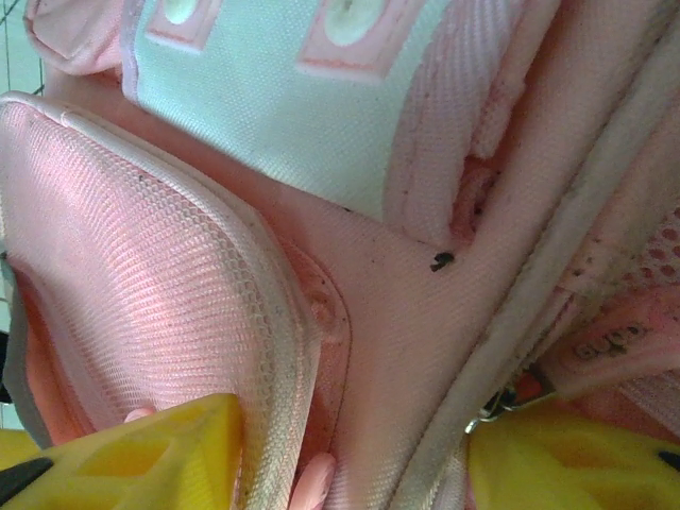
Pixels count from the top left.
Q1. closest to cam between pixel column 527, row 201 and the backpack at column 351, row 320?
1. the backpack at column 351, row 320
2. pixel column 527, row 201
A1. 2

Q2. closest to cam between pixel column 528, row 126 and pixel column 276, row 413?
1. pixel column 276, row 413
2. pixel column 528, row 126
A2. 2

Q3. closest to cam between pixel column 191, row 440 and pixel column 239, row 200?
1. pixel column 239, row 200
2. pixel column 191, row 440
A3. 2

